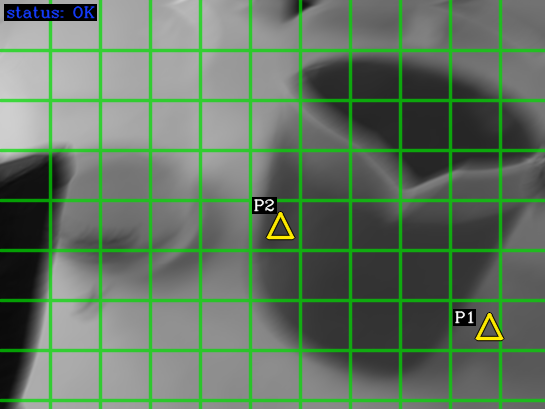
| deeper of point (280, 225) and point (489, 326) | point (489, 326) |
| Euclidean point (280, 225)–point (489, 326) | 96 millimetres |
